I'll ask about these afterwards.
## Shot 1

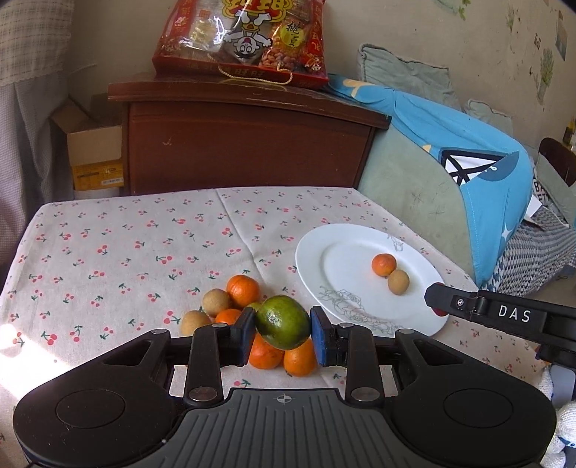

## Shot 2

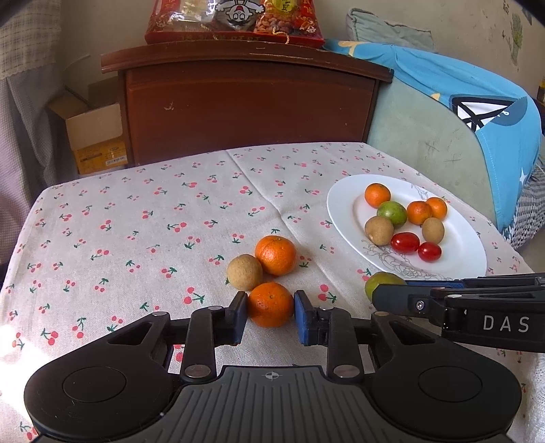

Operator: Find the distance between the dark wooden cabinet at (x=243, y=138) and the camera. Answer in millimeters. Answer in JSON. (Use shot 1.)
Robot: {"value_mm": 421}
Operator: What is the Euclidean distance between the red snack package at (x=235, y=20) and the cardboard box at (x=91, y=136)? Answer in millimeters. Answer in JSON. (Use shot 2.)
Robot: {"value_mm": 373}
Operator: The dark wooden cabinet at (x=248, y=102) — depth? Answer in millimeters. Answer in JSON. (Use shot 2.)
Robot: {"value_mm": 345}
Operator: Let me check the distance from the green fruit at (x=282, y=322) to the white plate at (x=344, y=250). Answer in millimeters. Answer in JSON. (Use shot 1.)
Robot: {"value_mm": 238}
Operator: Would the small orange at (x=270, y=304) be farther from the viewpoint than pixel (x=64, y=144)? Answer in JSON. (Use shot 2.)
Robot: {"value": false}
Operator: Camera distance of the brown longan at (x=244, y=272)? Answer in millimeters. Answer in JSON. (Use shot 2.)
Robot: {"value_mm": 169}
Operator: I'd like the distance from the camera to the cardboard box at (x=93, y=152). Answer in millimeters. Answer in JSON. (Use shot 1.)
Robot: {"value_mm": 429}
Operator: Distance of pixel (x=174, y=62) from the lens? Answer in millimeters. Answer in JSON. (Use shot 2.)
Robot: {"value_mm": 264}
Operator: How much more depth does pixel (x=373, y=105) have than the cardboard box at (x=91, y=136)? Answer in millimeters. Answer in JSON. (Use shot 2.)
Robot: {"value_mm": 63}
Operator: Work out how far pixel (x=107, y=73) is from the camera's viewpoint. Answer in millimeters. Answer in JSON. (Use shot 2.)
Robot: {"value_mm": 491}
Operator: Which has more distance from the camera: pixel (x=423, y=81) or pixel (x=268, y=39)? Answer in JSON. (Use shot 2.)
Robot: {"value": "pixel (x=268, y=39)"}
